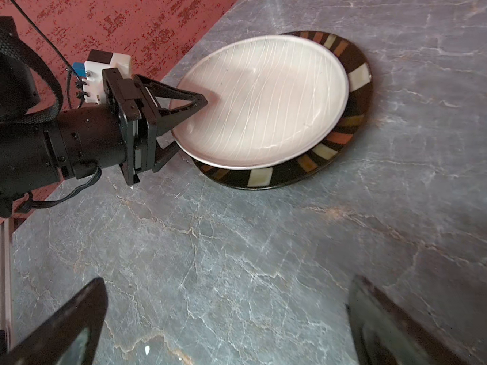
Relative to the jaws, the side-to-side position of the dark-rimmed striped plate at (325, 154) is 98 millimeters to the right.
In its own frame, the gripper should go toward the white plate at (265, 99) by 55 millimeters to the right and 5 millimeters up.
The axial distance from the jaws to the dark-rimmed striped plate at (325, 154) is 142 millimeters.
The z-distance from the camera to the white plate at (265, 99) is 307 millimeters.
